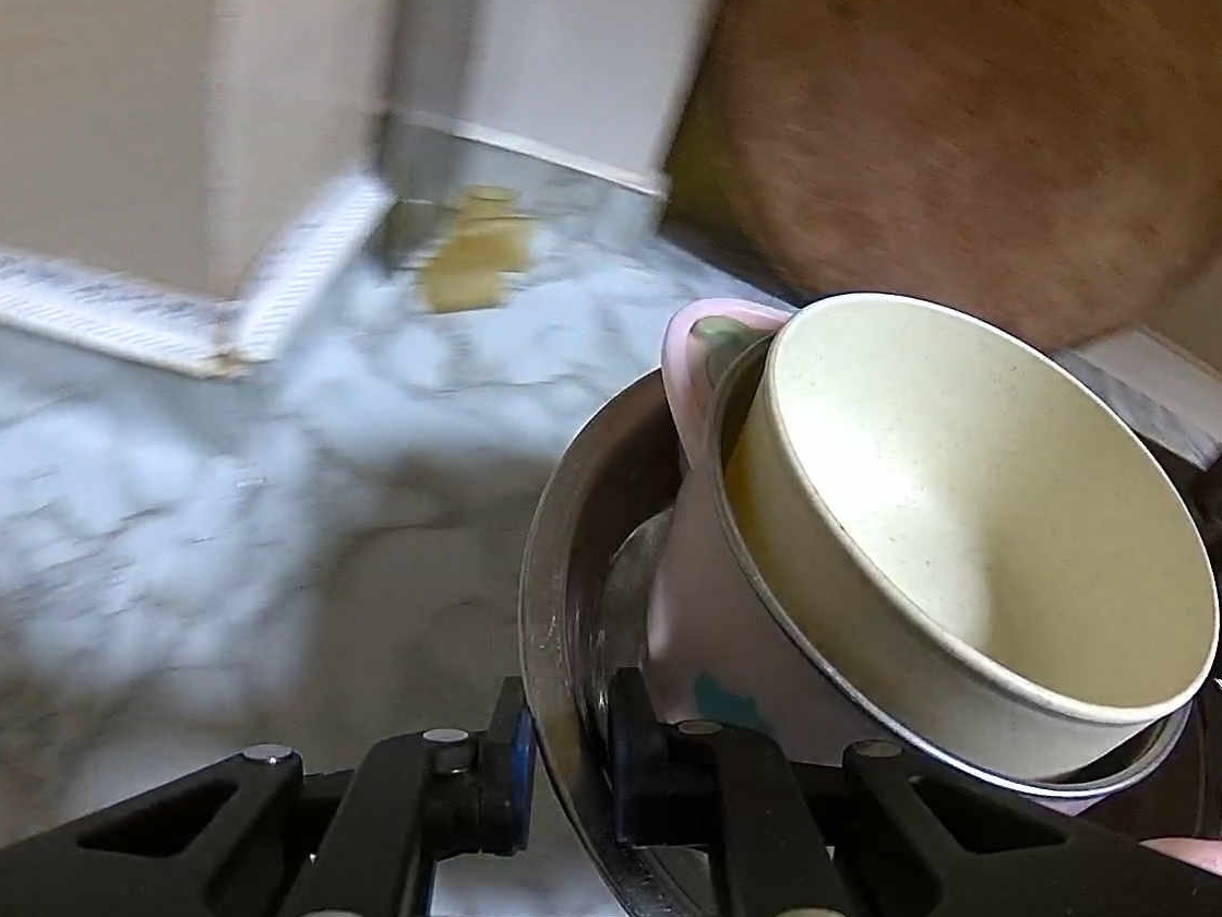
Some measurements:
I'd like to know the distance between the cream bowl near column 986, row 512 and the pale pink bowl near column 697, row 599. I get 8.8 cm.
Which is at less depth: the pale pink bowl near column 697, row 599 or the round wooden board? The pale pink bowl is in front.
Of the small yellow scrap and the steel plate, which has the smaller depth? That would be the steel plate.
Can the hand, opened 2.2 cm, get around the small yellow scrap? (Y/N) N.
